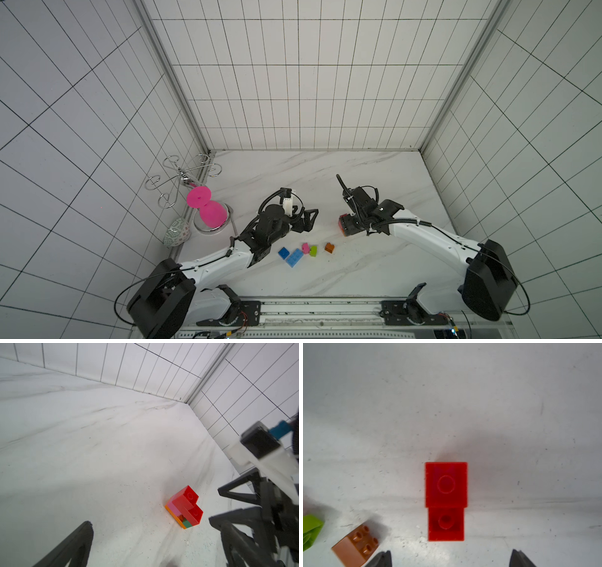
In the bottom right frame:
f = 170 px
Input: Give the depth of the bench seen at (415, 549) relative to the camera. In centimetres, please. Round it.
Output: 18 centimetres
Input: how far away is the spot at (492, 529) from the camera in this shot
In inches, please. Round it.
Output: 7 inches
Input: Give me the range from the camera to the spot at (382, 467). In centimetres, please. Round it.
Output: 19 centimetres
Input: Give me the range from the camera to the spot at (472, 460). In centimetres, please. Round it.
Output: 19 centimetres
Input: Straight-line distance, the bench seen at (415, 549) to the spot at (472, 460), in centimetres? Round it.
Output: 12 centimetres
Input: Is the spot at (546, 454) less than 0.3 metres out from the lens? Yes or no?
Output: yes
